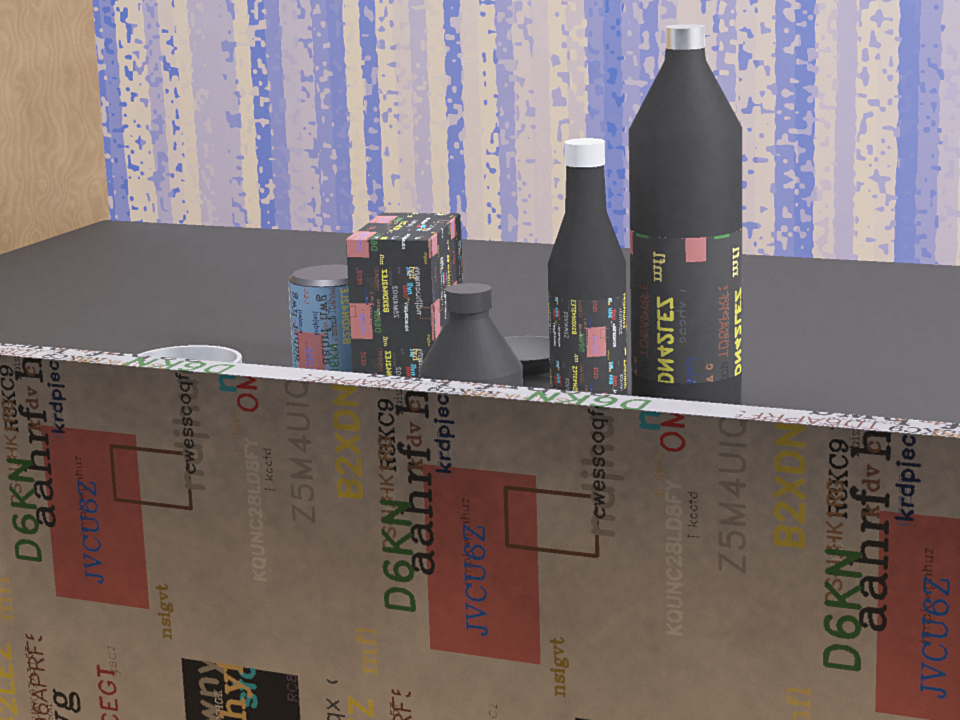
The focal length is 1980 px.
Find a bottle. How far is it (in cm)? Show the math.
Position in the image: (686, 232)
Edges: (630, 215), (741, 215)
Apparent span = 741 − 630 = 111 px
Actual span ≈ 8.5 cm
Distance from the camera = focal length × actual span ÷ apparent span = 1980 × 8.5 ÷ 111 = 151.6 cm
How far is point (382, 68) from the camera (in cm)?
416.8
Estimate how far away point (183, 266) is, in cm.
222.1
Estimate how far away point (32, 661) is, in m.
1.06
